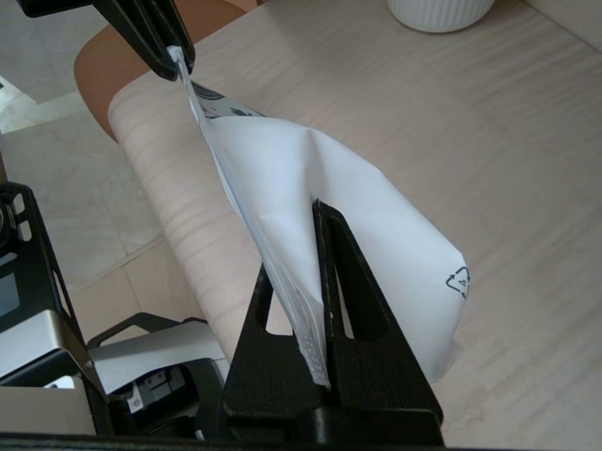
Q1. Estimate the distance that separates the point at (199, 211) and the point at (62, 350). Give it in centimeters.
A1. 28.8 centimeters

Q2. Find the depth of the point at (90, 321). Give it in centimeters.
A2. 113.4 centimeters

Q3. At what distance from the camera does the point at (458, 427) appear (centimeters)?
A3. 22.3 centimeters

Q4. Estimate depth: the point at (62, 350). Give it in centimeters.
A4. 45.2 centimeters

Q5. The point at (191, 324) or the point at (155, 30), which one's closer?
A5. the point at (155, 30)

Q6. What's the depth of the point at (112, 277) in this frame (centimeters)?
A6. 118.2 centimeters

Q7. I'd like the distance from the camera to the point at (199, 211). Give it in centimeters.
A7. 31.4 centimeters

